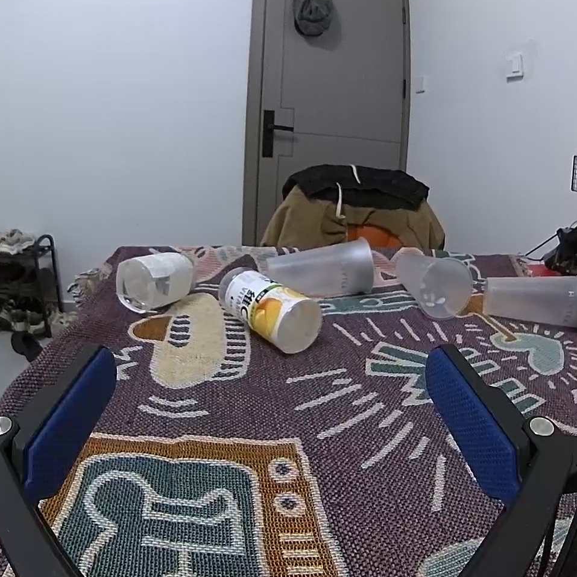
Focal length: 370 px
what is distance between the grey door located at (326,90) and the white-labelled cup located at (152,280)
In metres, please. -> About 1.640 metres apart.
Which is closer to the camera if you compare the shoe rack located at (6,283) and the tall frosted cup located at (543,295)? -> The closer one is the tall frosted cup.
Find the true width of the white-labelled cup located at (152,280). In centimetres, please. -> That'd be about 7.0 centimetres.
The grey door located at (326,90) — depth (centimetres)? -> Estimated at 179.2 centimetres.
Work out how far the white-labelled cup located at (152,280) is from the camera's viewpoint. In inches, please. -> Roughly 17.0 inches from the viewpoint.
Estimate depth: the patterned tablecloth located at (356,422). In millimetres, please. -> The camera is 273 millimetres from the patterned tablecloth located at (356,422).
